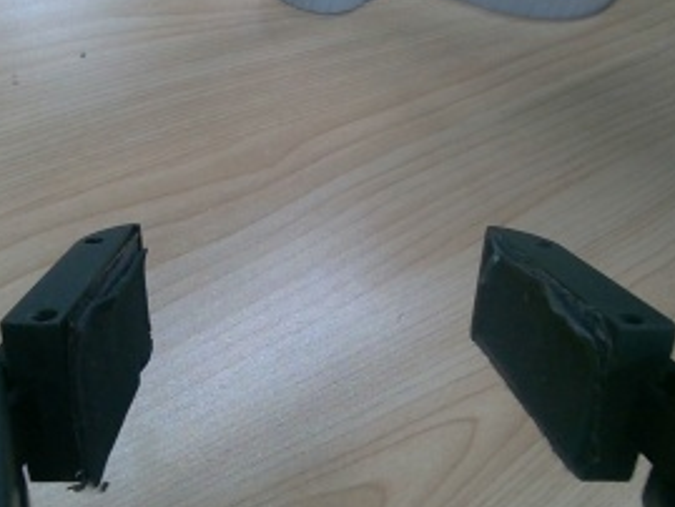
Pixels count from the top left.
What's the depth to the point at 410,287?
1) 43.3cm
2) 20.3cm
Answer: 2
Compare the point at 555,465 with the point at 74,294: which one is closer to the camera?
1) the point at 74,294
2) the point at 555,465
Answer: 1
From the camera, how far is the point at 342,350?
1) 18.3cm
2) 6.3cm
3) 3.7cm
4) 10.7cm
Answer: 1
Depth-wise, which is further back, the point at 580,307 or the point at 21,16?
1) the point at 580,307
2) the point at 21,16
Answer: 2
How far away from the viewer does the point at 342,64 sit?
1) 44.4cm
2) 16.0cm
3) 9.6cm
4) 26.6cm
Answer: 4
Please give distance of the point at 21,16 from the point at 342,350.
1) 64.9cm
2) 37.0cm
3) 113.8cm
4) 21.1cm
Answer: 4
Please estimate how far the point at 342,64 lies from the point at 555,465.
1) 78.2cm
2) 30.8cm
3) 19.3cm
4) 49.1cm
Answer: 3
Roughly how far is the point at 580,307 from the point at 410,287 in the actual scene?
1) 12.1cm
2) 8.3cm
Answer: 1
